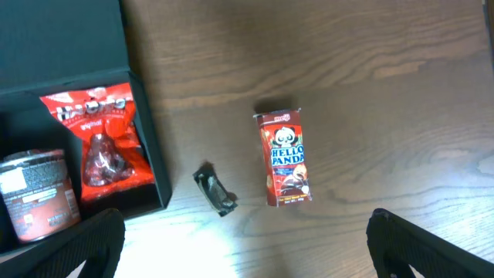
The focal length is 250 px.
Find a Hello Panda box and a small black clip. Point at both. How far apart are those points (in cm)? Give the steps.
Hello Panda box: at (283, 158), depth ≈ 37.9 cm
Small black clip: at (214, 191), depth ≈ 39.0 cm
Gap in the image plane ≈ 11.7 cm
Depth gap = 39.0 − 37.9 = 1.1 cm
Straight-line distance = √(gap in the image plane² + depth gap²) = √(11.7² + 1.1²) = 11.8 cm
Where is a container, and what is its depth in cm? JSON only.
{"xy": [55, 39], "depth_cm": 30.9}
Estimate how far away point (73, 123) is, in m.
0.32
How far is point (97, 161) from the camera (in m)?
0.33
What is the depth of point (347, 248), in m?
0.45
